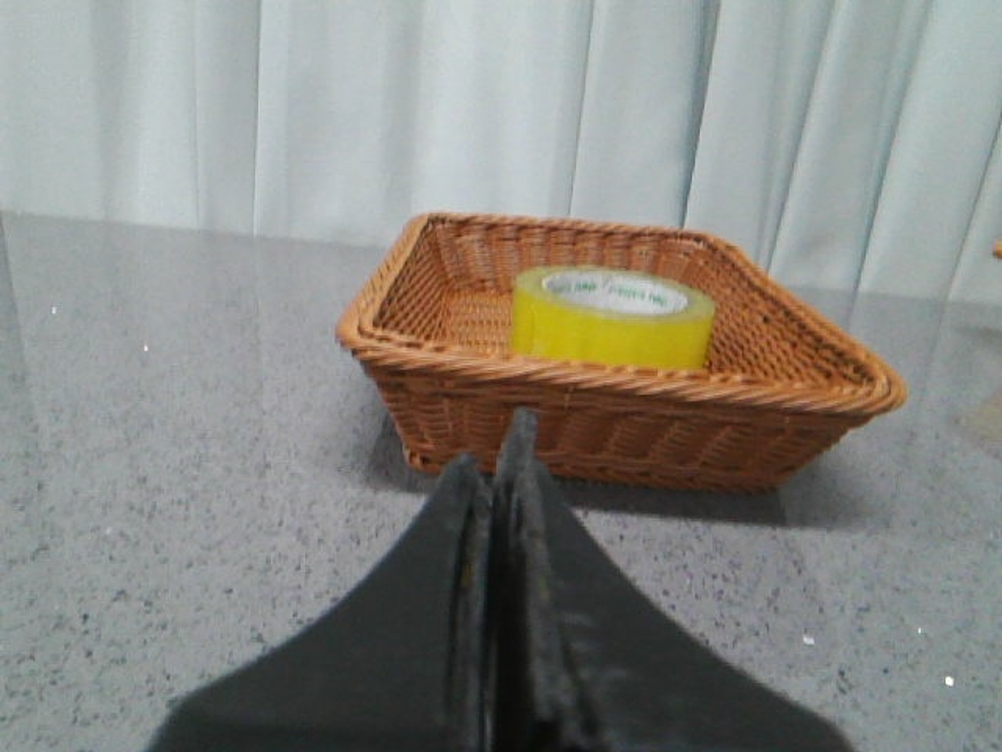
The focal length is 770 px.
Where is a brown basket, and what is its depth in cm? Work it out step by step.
Position in the image: (627, 415)
Edges: (337, 336), (894, 371)
Apparent size = sqrt((894 - 337)^2 + (371 - 336)^2) = 558 px
Physical size ≈ 23.9 cm
Depth = focal length * physical size / apparent size = 770 * 23.9 / 558 = 33.0 cm
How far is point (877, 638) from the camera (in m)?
0.27
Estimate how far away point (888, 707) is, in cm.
23.6
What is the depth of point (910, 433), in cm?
44.6
